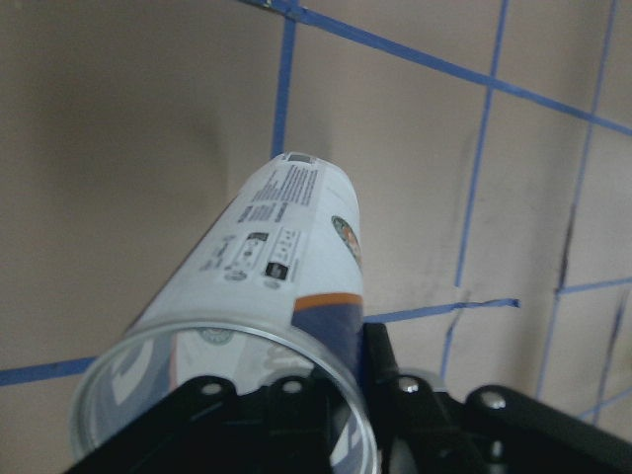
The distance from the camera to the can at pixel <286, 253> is 0.169 m.
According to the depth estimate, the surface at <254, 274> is 0.155 m from the camera.
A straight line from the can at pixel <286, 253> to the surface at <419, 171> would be 0.298 m long.
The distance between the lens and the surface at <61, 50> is 0.220 m.
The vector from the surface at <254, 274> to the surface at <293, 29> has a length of 0.216 m.
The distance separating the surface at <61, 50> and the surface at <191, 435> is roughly 0.203 m.
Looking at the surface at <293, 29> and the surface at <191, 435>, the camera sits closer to the surface at <191, 435>.
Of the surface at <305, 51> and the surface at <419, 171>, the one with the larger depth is the surface at <419, 171>.
